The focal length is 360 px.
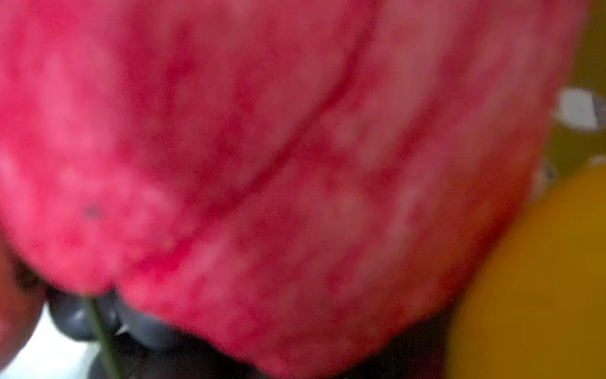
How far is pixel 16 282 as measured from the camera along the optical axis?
5.2cm

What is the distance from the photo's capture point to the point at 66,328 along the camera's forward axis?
0.064 meters

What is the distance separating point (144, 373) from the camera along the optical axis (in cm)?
5.3

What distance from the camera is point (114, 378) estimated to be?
0.051 metres

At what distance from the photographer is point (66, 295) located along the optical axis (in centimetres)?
6.1

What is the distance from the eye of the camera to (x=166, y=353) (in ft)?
0.179
